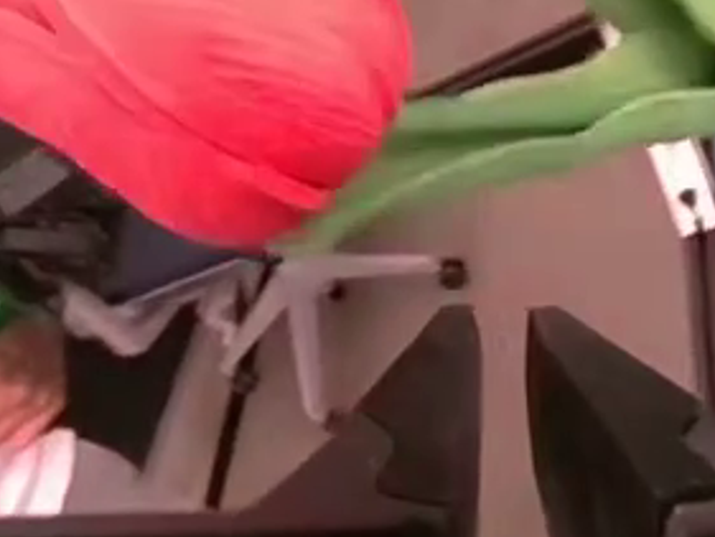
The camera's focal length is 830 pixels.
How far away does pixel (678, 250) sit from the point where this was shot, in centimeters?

roughly 41.4 cm

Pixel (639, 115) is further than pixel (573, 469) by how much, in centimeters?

roughly 2.9 cm

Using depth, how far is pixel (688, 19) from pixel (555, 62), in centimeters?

roughly 44.7 cm

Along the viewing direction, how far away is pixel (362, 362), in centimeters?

roughly 185.1 cm

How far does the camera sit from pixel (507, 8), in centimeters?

roughly 214.5 cm

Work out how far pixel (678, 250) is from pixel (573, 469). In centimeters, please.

roughly 36.3 cm

